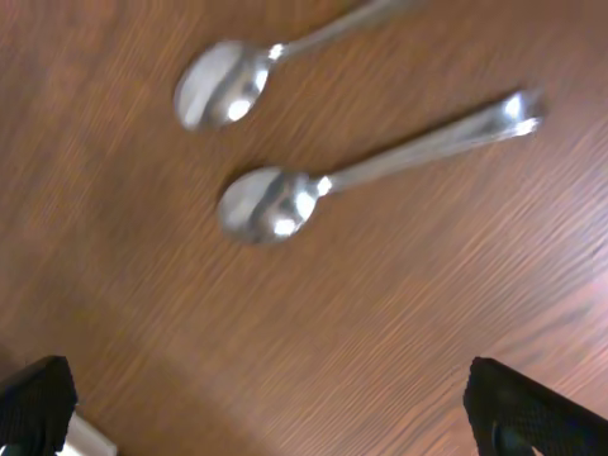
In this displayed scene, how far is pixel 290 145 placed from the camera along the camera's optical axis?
242 millimetres

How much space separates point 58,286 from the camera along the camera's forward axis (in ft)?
0.897

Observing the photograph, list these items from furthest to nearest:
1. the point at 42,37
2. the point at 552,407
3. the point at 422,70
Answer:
the point at 42,37, the point at 422,70, the point at 552,407

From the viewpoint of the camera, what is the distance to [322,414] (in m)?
0.264

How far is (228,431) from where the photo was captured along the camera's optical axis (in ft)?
0.895

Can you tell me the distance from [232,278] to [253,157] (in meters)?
0.076

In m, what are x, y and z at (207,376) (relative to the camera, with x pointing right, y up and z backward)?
(-0.065, -0.099, -0.269)

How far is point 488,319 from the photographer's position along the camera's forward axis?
0.800ft

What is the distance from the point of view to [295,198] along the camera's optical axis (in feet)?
0.798

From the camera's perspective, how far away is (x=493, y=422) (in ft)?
0.288

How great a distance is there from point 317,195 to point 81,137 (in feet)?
0.522

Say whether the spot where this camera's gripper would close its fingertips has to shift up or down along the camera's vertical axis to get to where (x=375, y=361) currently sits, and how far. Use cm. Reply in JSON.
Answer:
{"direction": "down", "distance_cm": 4.7}

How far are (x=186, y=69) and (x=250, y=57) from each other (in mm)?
41

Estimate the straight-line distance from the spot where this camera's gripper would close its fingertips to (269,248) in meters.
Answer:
0.160

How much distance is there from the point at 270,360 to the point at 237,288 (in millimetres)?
51

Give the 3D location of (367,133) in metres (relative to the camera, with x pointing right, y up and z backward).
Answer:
(0.035, 0.053, -0.237)

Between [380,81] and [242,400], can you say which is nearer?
[380,81]

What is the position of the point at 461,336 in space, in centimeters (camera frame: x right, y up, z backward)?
(9.0, -6.3, -24.7)

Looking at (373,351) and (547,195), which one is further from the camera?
(373,351)

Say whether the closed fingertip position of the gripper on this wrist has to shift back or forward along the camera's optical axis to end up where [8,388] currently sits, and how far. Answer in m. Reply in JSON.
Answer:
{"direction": "back", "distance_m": 0.025}

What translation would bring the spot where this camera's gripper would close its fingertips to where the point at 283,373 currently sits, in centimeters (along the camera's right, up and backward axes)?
(-0.5, -5.8, -16.8)

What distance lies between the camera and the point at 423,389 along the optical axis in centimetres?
25.4

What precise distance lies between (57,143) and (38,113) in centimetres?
2.4

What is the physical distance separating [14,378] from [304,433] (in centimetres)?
22.7

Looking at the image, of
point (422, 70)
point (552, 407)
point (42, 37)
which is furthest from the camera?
point (42, 37)

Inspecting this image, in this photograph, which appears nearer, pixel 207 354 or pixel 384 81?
pixel 384 81

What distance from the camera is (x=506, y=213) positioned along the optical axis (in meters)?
0.235
